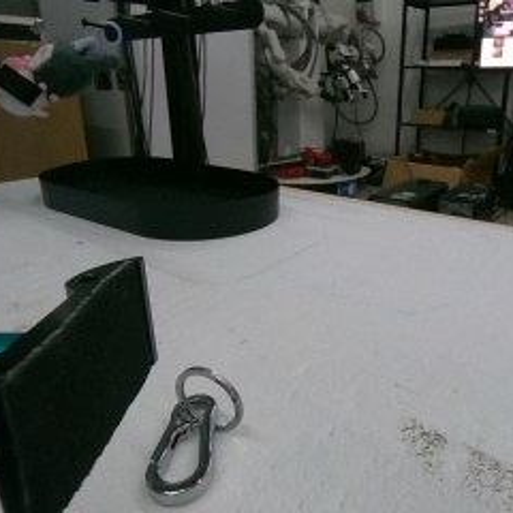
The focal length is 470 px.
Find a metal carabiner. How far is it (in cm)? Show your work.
Location: (193, 420)
Edges: (157, 448), (210, 453)
Span in pixels = sqrt((210 - 157)^2 + (453 - 448)^2) = 53 px
Real span ≈ 2.0 cm
Depth = focal length * real span / span in pixels = 470 * 2.0 / 53 = 17.7 cm
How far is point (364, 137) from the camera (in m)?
3.50
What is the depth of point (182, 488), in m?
0.15
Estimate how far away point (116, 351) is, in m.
0.08
